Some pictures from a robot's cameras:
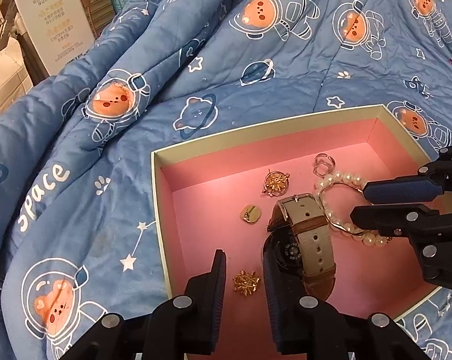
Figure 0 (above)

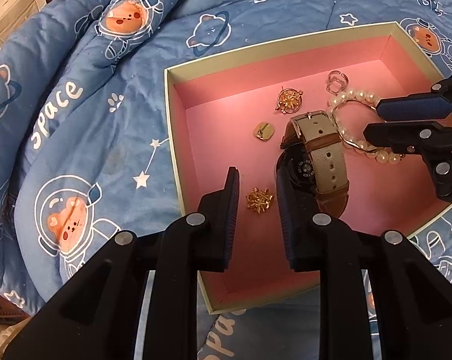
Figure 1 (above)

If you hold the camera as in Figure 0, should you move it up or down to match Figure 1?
down

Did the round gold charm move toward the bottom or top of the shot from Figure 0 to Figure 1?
top

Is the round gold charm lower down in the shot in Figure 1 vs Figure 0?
no

